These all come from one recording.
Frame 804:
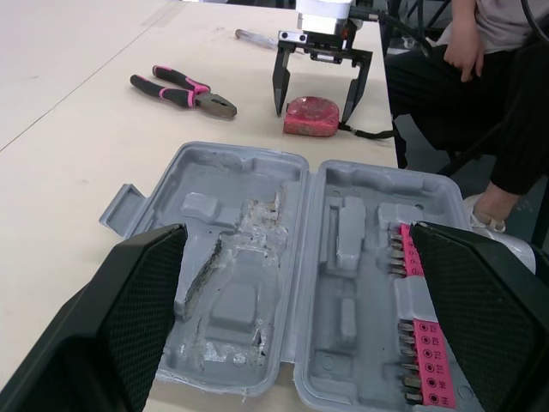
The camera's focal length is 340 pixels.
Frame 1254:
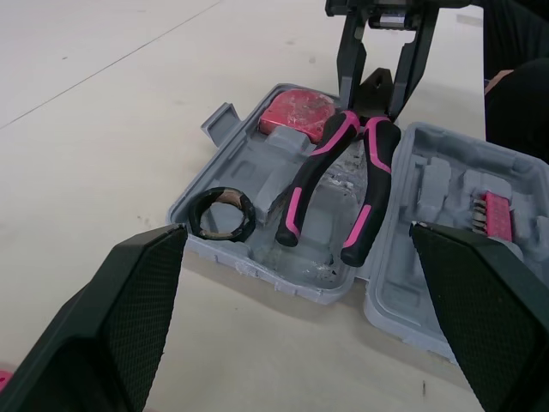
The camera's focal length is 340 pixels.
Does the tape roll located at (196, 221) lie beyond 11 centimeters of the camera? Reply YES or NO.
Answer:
YES
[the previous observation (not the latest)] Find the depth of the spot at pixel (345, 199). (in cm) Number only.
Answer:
27.3
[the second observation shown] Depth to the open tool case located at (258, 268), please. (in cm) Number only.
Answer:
18.6
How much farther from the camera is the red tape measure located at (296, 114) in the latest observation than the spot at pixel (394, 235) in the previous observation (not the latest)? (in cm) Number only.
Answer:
3.9
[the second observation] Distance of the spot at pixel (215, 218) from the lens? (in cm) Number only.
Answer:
22.2
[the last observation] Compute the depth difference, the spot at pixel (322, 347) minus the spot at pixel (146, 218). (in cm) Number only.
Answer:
-5.4
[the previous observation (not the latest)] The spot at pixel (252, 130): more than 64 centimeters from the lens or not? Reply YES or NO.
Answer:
NO
